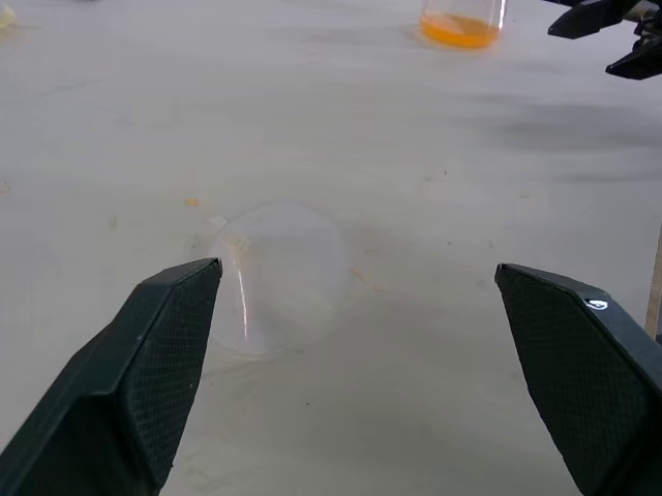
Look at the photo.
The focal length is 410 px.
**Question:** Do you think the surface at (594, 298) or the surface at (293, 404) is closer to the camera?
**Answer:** surface at (594, 298)

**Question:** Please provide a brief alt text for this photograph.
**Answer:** A dark gripper is positioned over a pale, crumb-marked surface on which a translucent round object rests.

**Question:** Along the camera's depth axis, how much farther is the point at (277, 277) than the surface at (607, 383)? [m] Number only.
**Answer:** 0.114

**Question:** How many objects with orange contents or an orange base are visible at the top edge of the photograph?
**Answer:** One

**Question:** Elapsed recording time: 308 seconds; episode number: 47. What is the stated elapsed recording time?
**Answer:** The stated elapsed recording time is 308 seconds.

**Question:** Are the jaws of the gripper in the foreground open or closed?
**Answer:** Open, spread apart

